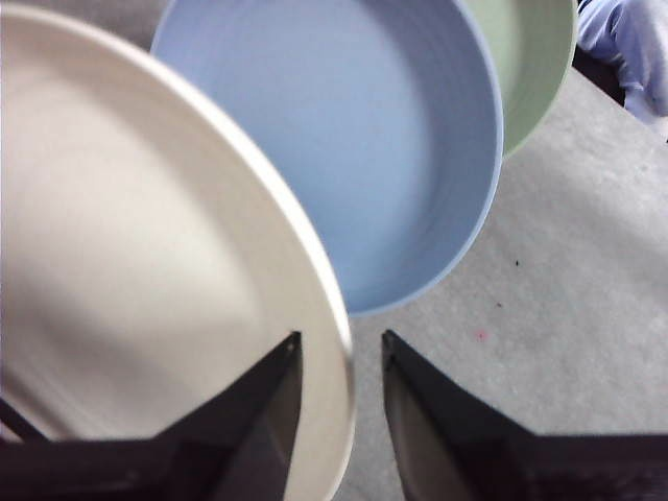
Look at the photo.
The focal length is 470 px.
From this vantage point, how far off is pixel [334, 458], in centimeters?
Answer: Maybe 13.8cm.
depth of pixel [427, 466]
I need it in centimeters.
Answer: Roughly 8.8cm.
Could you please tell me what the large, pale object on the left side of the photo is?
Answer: It is a round, cream-coloured dish, like a plate or shallow bowl.
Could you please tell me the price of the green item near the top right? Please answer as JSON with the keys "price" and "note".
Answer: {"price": null, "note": "The price cannot be told from the photo."}
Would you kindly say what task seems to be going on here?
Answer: The gripper seems to be picking up or moving dishes.
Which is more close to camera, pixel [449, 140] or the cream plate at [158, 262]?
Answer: The cream plate at [158, 262] is closest.
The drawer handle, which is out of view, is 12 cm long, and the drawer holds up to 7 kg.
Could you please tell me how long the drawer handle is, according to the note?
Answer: According to the note, the drawer handle is 12 cm long.
